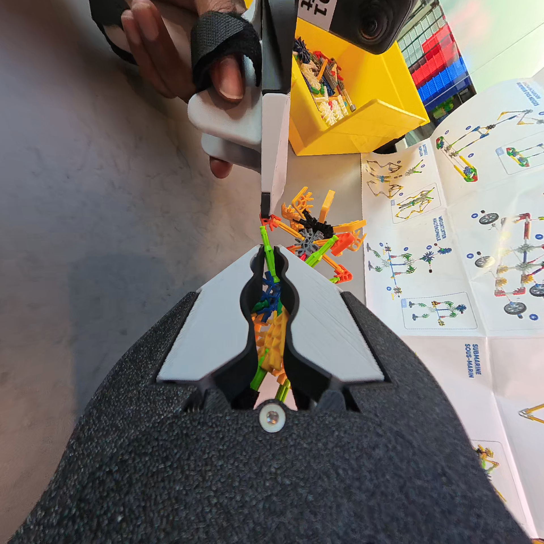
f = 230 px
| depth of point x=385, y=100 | 0.419 meters. |
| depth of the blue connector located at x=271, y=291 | 0.136 meters. |
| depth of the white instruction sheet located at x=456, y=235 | 0.308 meters. |
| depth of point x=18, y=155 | 0.120 meters. |
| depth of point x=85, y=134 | 0.143 meters. |
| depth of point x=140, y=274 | 0.143 meters. |
